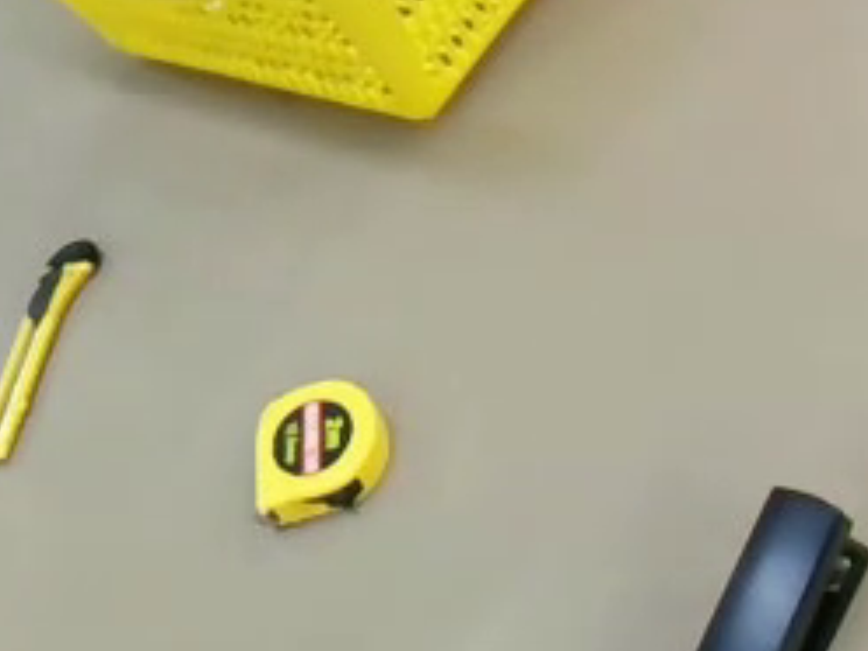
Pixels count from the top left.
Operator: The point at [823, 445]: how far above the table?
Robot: 0.0 inches.
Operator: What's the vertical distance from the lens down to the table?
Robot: 17.1 inches.
